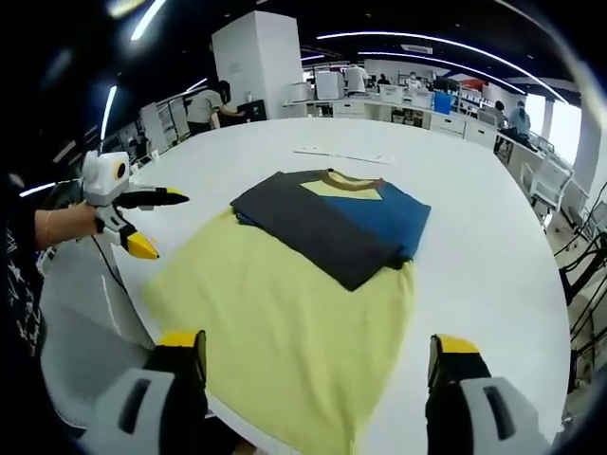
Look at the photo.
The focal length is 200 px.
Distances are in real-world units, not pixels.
measured distance pixel (198, 305) to pixel (374, 312) ... 20.9 centimetres.
pixel (198, 305) observed depth ... 21.4 centimetres.
distance from pixel (394, 322) to pixel (281, 73) ... 334.0 centimetres.
extra depth of pixel (281, 73) over pixel (461, 346) ... 210.7 centimetres.
farther target (pixel (395, 152), pixel (374, 312)) ... Pixel (395, 152).
real distance pixel (395, 152) to pixel (415, 115) ... 437.9 centimetres.
